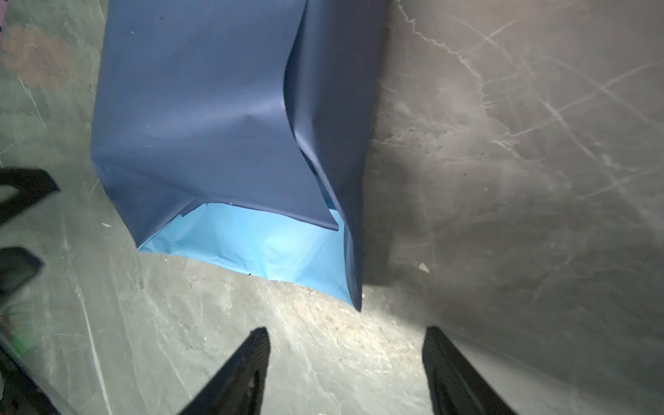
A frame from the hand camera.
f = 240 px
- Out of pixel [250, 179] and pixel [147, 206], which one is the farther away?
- Pixel [147, 206] lies farther out.
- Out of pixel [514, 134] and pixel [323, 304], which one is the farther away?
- Pixel [323, 304] lies farther out.
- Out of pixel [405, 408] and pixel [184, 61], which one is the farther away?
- Pixel [405, 408] lies farther out.
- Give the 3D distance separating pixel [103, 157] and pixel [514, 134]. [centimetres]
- I get 21.8 centimeters.
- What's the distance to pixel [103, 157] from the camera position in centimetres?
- Maybe 13.2 centimeters.
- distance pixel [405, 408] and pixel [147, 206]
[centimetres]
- Straight line: 20.1 centimeters.
